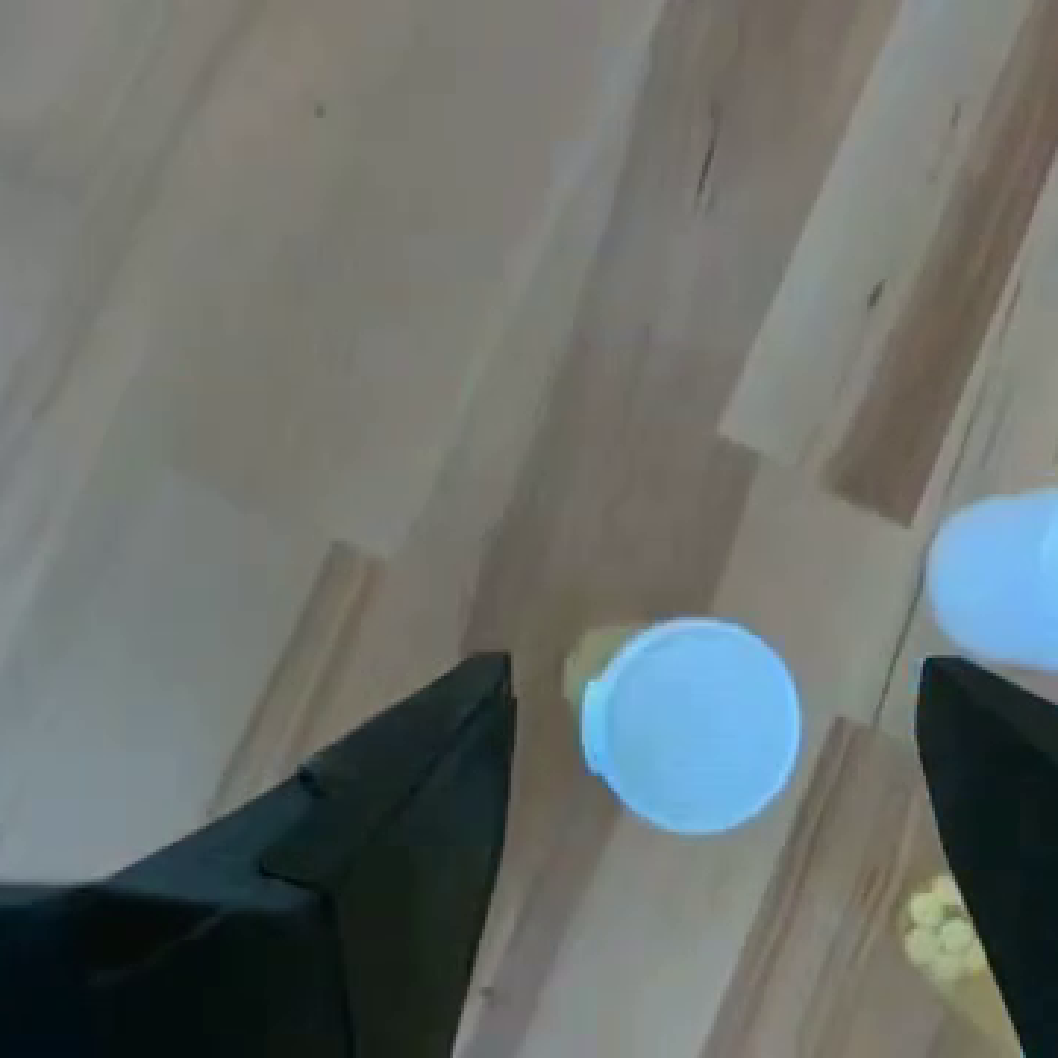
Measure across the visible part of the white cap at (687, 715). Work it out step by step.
Actual span ≈ 2.6 cm
Edge pixels: (622, 650), (772, 800)
Span in the image = √((772 - 622)² + (800 - 650)²) = 212 px
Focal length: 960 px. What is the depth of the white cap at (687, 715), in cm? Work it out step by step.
Distance from the camera = focal length × actual span / span in the image = 960 × 2.6 / 212 = 11.8 cm
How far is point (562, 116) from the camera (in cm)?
17.5
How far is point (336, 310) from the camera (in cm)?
16.4
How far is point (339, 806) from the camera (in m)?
0.069
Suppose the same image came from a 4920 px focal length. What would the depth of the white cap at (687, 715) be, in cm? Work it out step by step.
Distance from the camera = focal length × actual span / span in the image = 4920 × 2.6 / 212 = 60.3 cm
